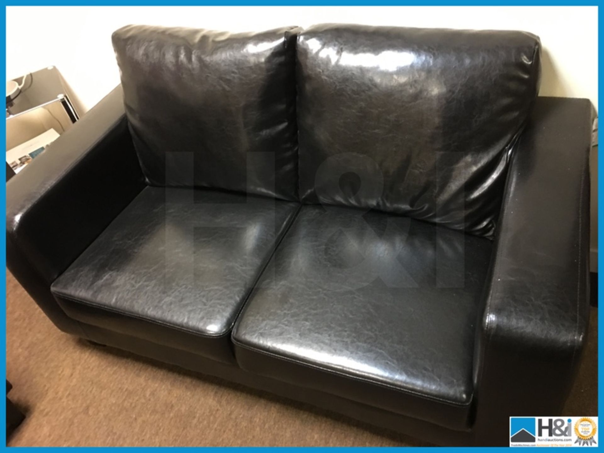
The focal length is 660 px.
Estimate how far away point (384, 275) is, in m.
1.704
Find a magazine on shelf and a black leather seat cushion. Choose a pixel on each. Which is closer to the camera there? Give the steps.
Magazine on shelf: at (30, 150), depth ≈ 233.7 cm
Black leather seat cushion: at (370, 313), depth ≈ 162.0 cm
Compare the depths: 162.0 < 233.7
Answer: black leather seat cushion
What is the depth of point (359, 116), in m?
1.753
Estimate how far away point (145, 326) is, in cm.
173.4
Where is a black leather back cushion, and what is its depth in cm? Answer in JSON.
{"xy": [413, 119], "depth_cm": 169.7}
